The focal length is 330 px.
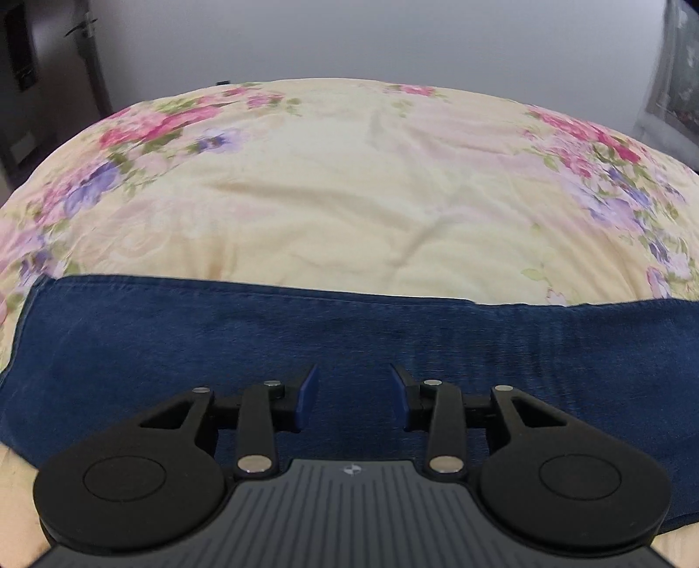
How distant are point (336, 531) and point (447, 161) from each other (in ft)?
1.280

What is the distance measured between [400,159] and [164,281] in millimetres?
282

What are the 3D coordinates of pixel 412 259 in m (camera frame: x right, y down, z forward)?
(0.051, -0.027, 0.265)

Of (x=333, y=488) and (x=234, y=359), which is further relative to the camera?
(x=234, y=359)

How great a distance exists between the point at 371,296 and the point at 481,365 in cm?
9.3

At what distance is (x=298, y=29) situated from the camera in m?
1.218

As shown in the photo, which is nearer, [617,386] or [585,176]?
[617,386]

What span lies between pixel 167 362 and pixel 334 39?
5.490 ft

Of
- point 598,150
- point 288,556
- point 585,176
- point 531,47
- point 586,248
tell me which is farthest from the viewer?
point 531,47

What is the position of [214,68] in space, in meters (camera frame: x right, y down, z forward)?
(-0.761, -1.244, 1.384)

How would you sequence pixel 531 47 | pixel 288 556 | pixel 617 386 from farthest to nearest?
1. pixel 531 47
2. pixel 617 386
3. pixel 288 556

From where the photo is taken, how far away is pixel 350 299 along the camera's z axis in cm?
23.2

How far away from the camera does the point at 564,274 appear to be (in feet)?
0.866

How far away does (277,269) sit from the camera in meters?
0.253

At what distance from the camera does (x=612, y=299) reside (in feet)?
0.803

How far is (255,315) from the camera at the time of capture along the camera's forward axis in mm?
215

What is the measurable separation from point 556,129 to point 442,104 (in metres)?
0.219

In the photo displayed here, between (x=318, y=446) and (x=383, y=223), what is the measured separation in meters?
0.195

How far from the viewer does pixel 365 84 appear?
54.2 centimetres

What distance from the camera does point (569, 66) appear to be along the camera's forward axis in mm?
1116

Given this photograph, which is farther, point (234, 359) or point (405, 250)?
point (405, 250)

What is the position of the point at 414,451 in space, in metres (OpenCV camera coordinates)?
(0.037, 0.092, 0.169)

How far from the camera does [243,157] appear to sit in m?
0.350
